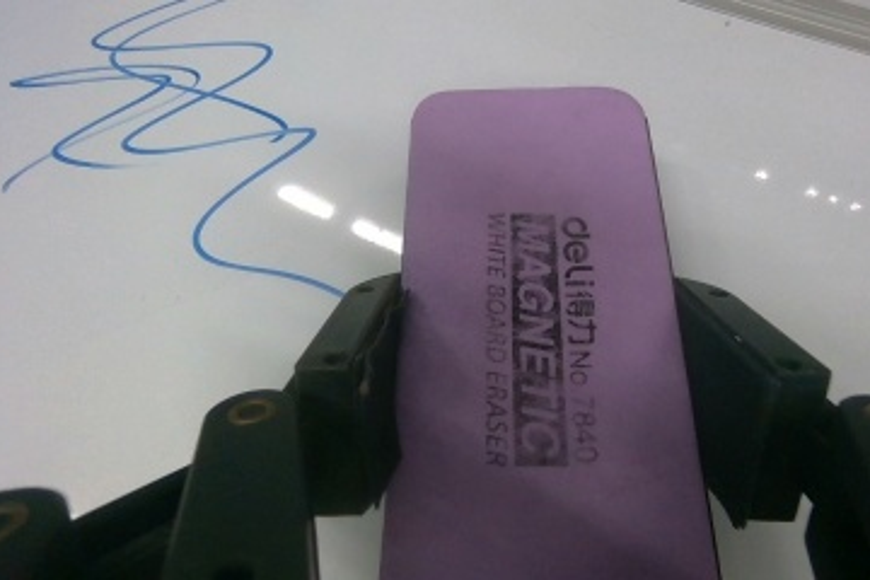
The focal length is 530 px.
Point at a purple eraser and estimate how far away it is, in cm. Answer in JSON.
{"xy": [549, 486], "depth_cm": 7.8}
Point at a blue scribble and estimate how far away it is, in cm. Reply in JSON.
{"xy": [175, 93], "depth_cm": 15.4}
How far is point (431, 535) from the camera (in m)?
0.076
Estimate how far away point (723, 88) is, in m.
0.151
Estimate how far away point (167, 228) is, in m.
0.136
